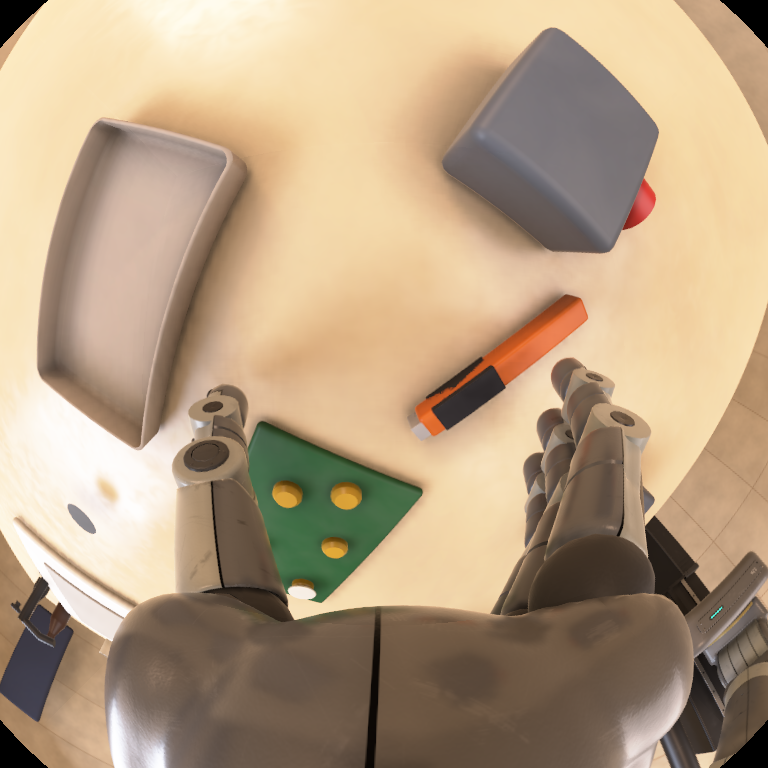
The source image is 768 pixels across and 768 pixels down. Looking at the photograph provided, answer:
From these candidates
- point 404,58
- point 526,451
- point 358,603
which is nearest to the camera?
point 404,58

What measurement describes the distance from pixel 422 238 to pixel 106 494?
1.217ft

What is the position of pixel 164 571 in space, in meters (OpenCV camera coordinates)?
(-0.272, 0.232, 0.262)

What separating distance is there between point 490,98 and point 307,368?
0.574 feet

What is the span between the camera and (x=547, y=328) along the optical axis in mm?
165

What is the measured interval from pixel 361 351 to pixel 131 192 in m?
0.19

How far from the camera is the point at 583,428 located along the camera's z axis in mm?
91

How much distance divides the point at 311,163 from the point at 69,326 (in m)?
0.22

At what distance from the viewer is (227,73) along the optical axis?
0.10 metres

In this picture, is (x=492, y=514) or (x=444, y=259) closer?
(x=444, y=259)

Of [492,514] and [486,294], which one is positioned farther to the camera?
[492,514]

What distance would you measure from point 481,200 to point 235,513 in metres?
0.19

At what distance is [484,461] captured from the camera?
0.22 metres

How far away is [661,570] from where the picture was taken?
417 millimetres

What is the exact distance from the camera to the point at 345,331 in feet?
0.58

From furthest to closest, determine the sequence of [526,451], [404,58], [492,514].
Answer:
[492,514] → [526,451] → [404,58]

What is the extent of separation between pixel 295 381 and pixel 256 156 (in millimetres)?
140

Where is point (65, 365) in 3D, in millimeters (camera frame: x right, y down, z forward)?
(-266, -15, 158)

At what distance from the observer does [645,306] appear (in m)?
0.18

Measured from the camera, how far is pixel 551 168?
9.4cm

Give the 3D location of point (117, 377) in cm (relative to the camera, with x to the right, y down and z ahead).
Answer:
(-19.8, -0.5, 16.8)

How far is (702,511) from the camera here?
0.78 m

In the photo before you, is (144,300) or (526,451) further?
(526,451)
